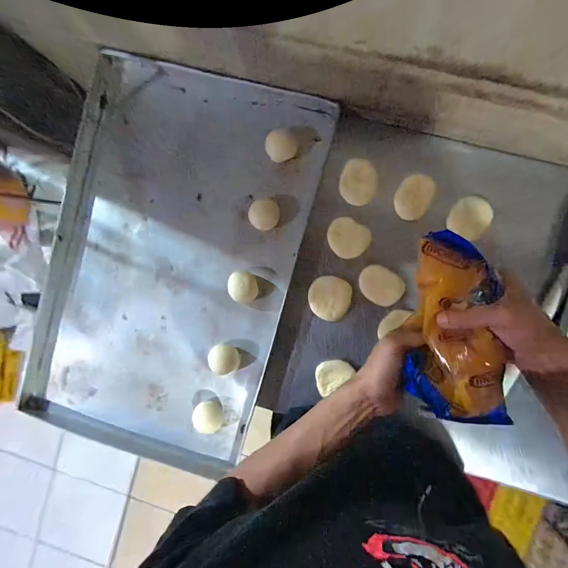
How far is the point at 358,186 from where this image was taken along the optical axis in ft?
1.703

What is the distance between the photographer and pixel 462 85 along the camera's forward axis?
391 millimetres

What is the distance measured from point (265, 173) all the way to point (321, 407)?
0.402 metres

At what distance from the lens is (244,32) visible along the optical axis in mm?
469

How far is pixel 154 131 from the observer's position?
0.549 meters

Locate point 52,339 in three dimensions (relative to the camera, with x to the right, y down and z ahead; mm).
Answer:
(-466, 112, 598)

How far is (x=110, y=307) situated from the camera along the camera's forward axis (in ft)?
1.885

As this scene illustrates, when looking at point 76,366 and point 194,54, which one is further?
point 76,366

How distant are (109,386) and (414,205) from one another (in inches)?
26.52

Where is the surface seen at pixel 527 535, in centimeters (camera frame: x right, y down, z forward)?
(57.4, 59.3, 69.9)

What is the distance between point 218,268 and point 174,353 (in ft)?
0.617

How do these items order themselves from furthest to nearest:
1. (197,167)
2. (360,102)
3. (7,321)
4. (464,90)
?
(7,321) > (197,167) > (360,102) > (464,90)

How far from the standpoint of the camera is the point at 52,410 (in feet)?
1.966

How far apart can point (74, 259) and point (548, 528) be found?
3.852 feet

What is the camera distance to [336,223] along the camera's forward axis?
529 mm

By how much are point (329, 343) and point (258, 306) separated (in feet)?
0.494

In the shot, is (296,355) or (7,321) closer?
(296,355)

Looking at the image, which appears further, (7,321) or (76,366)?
(7,321)

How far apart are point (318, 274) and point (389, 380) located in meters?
0.253

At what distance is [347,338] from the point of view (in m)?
0.561

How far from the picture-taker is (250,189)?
542 millimetres

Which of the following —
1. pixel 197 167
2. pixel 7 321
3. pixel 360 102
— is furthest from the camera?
pixel 7 321

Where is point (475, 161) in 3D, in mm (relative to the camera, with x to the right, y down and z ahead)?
(335, -214, 519)
